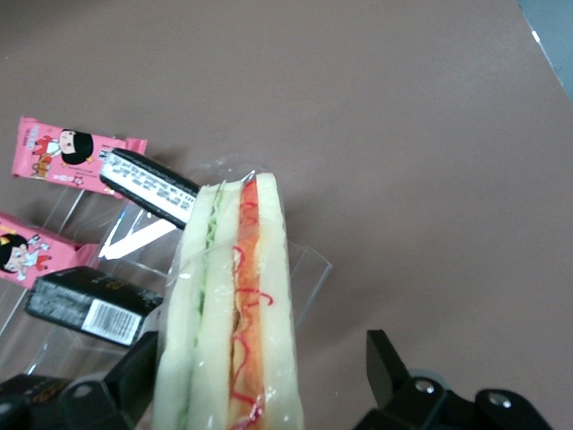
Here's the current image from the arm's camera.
Prompt: Where along the depth axis is the spot at pixel [127, 390], counting from the camera, in centimetres? Roughly is fine.
Response: 11

Prompt: Where along the depth axis is the spot at pixel [244, 56], counting from the camera, in centimetres? Roughly is fine.
Response: 37

Prompt: Where along the depth axis is the spot at pixel [62, 291], counting from the camera, in centimetres? Roughly is fine.
Response: 22

Prompt: Where along the depth axis is the spot at pixel [352, 163], counting from the camera, in centimetres? Roughly is fine.
Response: 37

Prompt: Where along the depth axis is the spot at pixel [134, 32], counting from the camera, in centimetres? Roughly is fine.
Response: 37

Prompt: Where along the depth axis is the spot at pixel [149, 404], counting from the camera, in centimetres? Roughly is fine.
Response: 12

Prompt: what is distance of the spot at pixel [293, 185] to the camera
(in centimetres) Roughly is fine.
Response: 37

Prompt: Based on this photo, what's the distance between the spot at pixel [127, 390] and the spot at pixel [134, 32], in centimetres? Roughly is fine.
Response: 38

